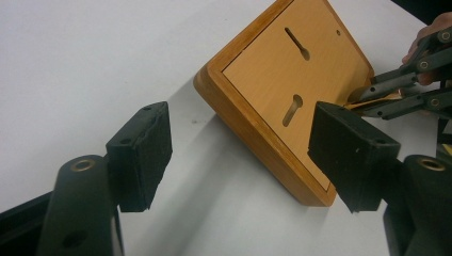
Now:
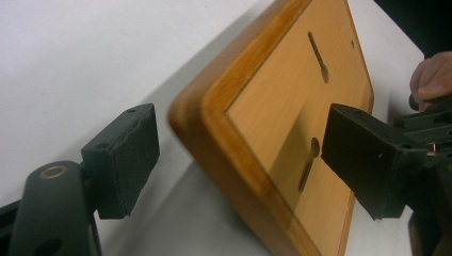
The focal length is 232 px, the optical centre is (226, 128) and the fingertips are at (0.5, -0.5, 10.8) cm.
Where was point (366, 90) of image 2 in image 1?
[360, 65]
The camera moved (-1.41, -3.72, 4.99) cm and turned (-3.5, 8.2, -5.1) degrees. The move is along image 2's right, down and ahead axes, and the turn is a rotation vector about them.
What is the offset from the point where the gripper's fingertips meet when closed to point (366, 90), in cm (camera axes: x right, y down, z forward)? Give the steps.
Same point in image 1: (360, 65)
Lens distortion: small
With the camera's turn undone = (360, 65) rotated by (3.5, -8.2, 5.1) degrees = (326, 65)
Parallax in x = 326 - 366 = -40 px
Pixels from centre = 326 - 226 = 100 px
Depth = (focal length * move right - pixels from centre * move ahead) / parallax = (232 * (-1.41) - 100 * 4.99) / (-40) = (-327.12 - 499) / (-40) = -826.12 / (-40) = 20.7 cm
Right of the camera = (x - centre x) * depth / focal length = (366 - 226) * 20.7 / 232 = 12.5 cm
Down from the camera = (y - centre y) * depth / focal length = (90 - 128) * 20.7 / 232 = -3.4 cm
Offset = (right, down, depth) - fingertips = (12.5, -3.4, 20.7) - (0.5, -0.5, 10.8) = (12.0, -2.9, 9.9) cm
If I closed now, would that point be between the fingertips? no
